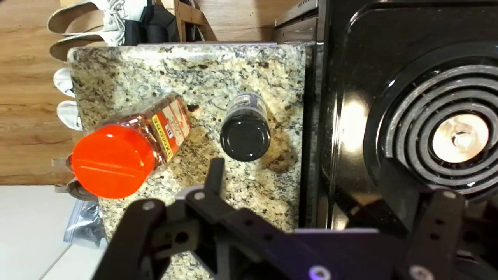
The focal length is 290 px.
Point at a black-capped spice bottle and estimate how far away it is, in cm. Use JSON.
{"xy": [244, 132], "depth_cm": 24.1}
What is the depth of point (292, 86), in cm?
33.9
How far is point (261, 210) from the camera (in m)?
0.395
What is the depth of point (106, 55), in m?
0.331
